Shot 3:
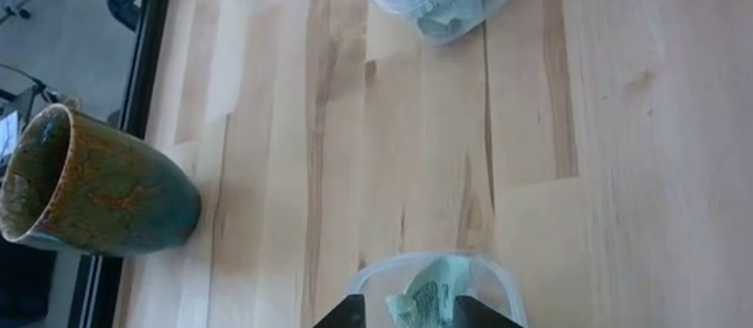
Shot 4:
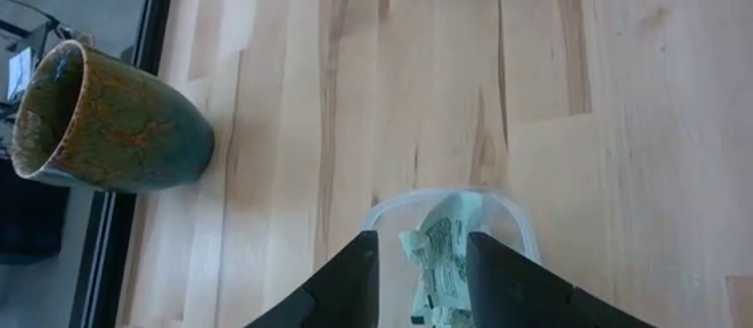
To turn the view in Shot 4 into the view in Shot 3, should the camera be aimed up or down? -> up
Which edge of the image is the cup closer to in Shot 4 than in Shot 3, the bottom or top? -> top
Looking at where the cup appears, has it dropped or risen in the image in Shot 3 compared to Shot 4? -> dropped
